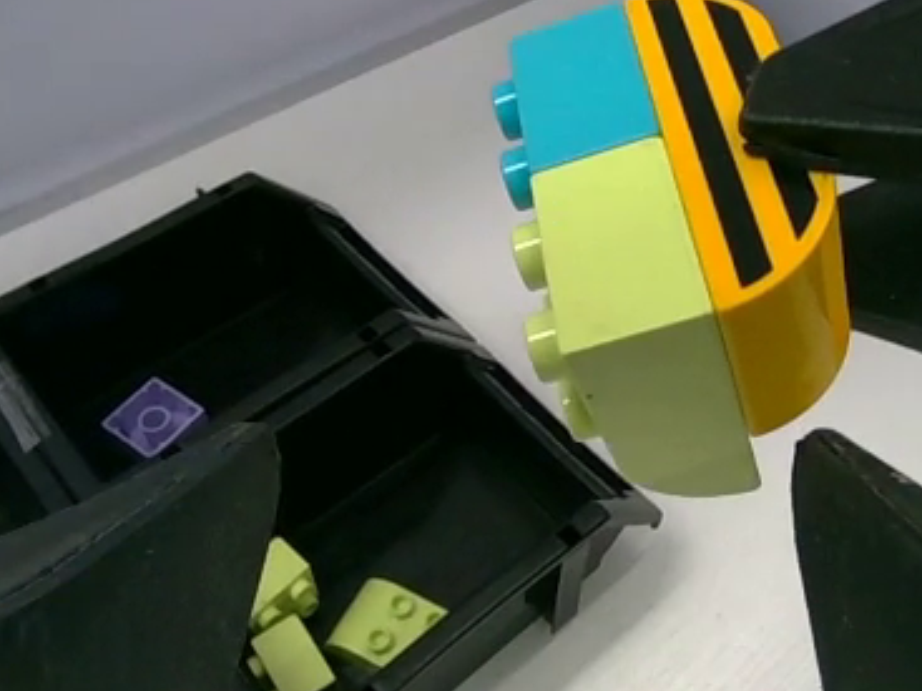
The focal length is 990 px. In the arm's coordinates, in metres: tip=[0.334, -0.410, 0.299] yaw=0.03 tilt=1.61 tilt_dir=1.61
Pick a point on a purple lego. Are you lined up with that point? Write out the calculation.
Purple lego: at (157, 415)
Going straight down, the gripper lands at: (527, 448)
Offset right in the image ~ -0.158 m
Offset up in the image ~ 0.174 m
Image right, in the arm's axes = (cos(yaw), sin(yaw)) = (cos(0.03), sin(0.03)) = (1.000, 0.030)
Image up, in the arm's axes = (-sin(yaw), cos(yaw)) = (-0.030, 1.000)
Move = offset right * image right + offset up * image up = -0.158 * (1.000, 0.030) + 0.174 * (-0.030, 1.000) = (-0.163, 0.169) m
Target = tip + move = (0.334, -0.410) + (-0.163, 0.169) = (0.171, -0.241) m
Length of the move = sqrt((-0.163)**2 + 0.169**2) = 0.235 m
Lined up (within 0.02 m)? 0.235 >= 0.02, so no
